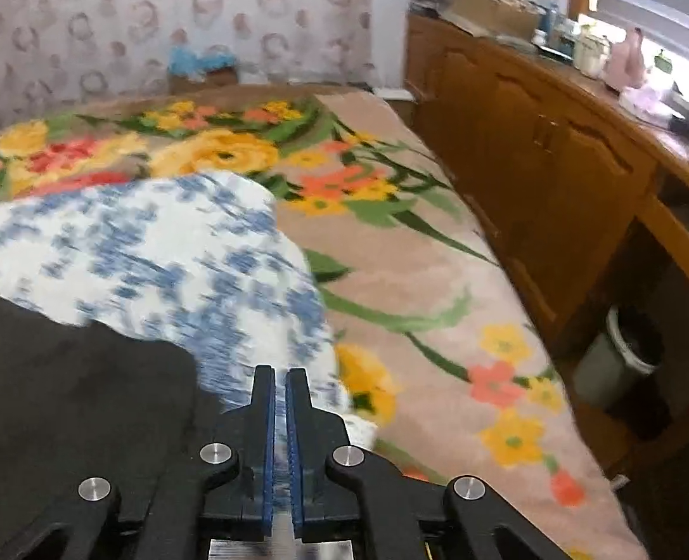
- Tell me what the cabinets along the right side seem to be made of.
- They seem to be made of brown wood.
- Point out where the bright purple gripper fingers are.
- The gripper fingers are black, at the bottom.
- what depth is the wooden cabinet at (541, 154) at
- Approximately 104.3 centimetres.
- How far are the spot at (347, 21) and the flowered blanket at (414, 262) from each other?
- It's about 156.7 centimetres.
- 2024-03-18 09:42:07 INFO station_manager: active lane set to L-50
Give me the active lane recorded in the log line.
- L-50
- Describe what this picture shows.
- A black two-fingered gripper is held over a bed with flowery covers and a dark cloth, with brown cabinets and a cluttered countertop along the right side of the room.
